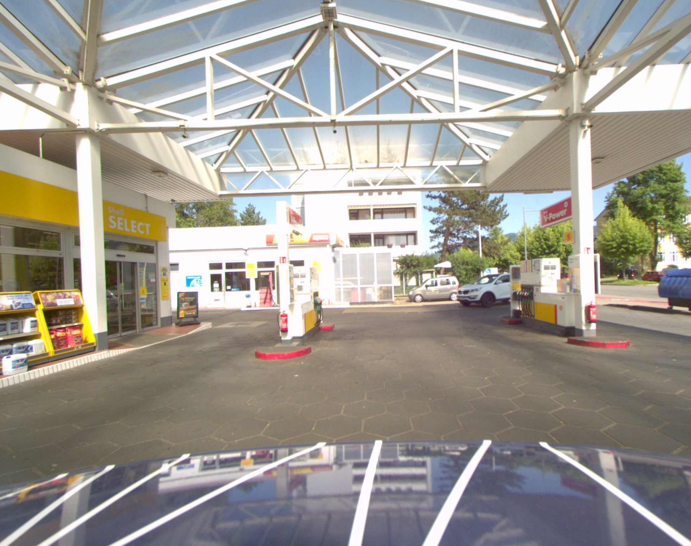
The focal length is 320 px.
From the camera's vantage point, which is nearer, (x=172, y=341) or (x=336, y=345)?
(x=336, y=345)

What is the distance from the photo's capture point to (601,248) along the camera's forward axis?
31.9 m

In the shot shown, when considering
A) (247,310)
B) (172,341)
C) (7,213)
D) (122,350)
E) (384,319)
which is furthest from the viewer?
(247,310)

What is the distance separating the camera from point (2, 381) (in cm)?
585

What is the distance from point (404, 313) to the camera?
50.1 ft

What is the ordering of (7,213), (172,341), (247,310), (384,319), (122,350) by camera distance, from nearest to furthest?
(7,213), (122,350), (172,341), (384,319), (247,310)

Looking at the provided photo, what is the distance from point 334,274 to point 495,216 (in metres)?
16.9

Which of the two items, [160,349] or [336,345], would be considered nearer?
[336,345]

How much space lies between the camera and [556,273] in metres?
7.96

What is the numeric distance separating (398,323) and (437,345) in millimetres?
4281

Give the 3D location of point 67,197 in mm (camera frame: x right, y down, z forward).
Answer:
(-6152, -1681, 8009)

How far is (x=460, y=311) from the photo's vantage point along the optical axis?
14.8 meters

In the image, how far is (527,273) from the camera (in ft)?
28.9

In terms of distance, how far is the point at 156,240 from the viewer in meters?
10.8

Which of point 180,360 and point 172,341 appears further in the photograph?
point 172,341

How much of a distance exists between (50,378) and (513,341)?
31.5ft

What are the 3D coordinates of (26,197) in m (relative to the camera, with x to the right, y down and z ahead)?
(-6.23, -1.48, 7.14)

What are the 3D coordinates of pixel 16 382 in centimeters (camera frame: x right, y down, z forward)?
(-541, 184, 595)

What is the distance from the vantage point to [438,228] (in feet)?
96.2

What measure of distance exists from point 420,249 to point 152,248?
23770 mm

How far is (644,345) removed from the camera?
646 cm

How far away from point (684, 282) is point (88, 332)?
16.8m

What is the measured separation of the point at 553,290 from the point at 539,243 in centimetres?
2818
